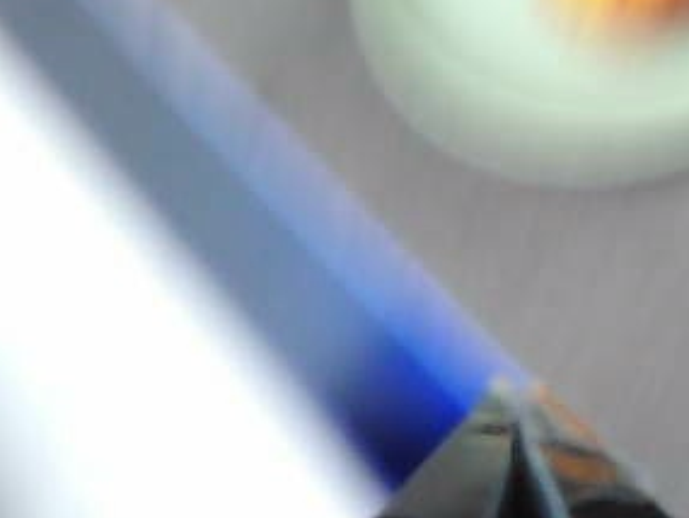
Find out if the point at (279, 163) is farther than 0.25 m from the camera Yep
depth of the point at (378, 37)
Reply in plain English. The distance between the lens and the point at (378, 37) is 0.411 m.
Do you think the point at (465, 190) or the point at (80, 134) is closer to the camera? Reply in plain English. Of the point at (465, 190) and the point at (80, 134), the lower depth value goes to the point at (465, 190).
What depth does the camera see the plate near (455, 42) at? Reply in plain English. From the lens, the plate near (455, 42) is about 0.396 m away.
